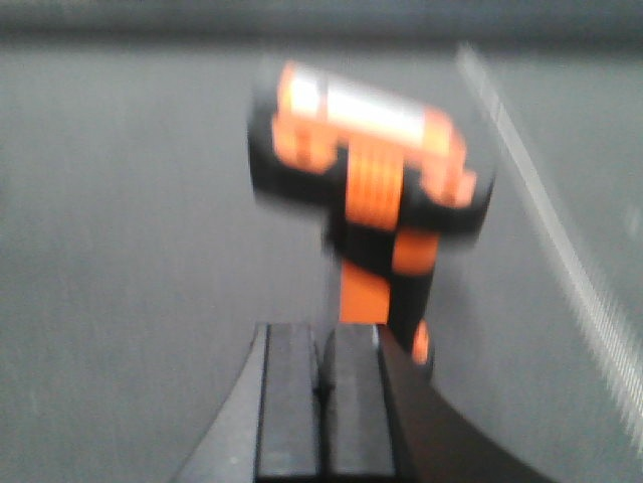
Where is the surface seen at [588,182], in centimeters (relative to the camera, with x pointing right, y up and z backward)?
(25.7, 4.3, -47.8)

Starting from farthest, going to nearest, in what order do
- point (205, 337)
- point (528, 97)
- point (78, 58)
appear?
point (78, 58) → point (528, 97) → point (205, 337)

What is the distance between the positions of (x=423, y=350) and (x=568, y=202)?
0.821 feet

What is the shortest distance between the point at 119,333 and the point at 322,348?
13.8 centimetres

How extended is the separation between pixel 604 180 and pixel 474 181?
353mm

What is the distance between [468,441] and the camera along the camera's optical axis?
77 mm

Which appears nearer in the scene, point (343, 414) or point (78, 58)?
point (343, 414)

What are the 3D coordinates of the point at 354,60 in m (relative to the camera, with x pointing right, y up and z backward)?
(0.051, 0.248, -0.740)

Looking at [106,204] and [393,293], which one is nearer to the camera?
[393,293]

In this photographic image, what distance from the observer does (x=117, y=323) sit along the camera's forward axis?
344 millimetres

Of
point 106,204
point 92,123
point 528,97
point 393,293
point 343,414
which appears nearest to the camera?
point 343,414

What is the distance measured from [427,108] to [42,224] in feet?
1.418

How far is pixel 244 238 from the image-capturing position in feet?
1.358

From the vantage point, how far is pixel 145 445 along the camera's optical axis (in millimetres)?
277

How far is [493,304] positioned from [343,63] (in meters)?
0.482

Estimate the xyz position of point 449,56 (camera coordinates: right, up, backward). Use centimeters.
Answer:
(19.5, 25.7, -74.9)

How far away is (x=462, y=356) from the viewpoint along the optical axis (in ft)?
1.057

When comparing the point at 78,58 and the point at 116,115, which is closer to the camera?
the point at 116,115

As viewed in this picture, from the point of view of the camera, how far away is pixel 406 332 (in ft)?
0.848

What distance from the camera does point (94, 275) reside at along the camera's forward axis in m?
0.381

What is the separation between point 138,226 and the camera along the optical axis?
426mm

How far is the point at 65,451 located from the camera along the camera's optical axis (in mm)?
275
